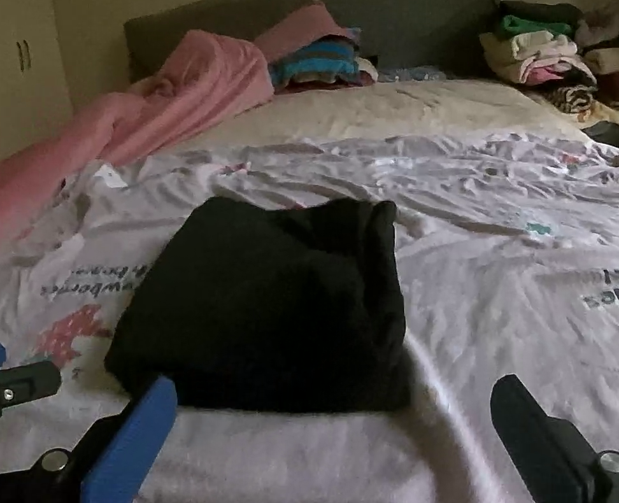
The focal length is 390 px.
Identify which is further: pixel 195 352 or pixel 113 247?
pixel 113 247

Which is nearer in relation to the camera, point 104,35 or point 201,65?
point 201,65

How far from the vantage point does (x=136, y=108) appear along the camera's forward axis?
43.74 inches

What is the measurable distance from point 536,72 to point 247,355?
1623 millimetres

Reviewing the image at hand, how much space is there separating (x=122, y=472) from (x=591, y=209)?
0.525m

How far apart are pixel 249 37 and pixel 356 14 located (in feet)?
1.882

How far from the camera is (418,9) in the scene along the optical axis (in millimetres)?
1659

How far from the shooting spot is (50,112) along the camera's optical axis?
2.236 metres

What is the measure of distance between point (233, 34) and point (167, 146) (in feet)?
3.990

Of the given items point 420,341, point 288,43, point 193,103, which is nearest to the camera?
point 420,341

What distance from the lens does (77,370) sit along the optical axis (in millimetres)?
276

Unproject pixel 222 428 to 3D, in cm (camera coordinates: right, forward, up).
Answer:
(-5.4, 21.5, -10.6)

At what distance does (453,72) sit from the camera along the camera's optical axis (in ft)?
5.626

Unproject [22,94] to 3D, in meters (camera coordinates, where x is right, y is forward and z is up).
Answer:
(-1.930, 1.934, 1.066)

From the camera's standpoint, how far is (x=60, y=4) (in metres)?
1.995

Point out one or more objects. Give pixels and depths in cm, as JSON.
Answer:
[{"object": "pale strawberry-print bedsheet", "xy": [528, 298], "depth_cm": 28.1}, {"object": "grey headboard", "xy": [400, 11], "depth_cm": 167.9}, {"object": "black garment", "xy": [272, 298], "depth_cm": 23.7}, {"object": "pink blanket", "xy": [81, 139], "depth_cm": 80.9}]

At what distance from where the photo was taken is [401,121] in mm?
927

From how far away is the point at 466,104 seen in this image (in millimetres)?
1091
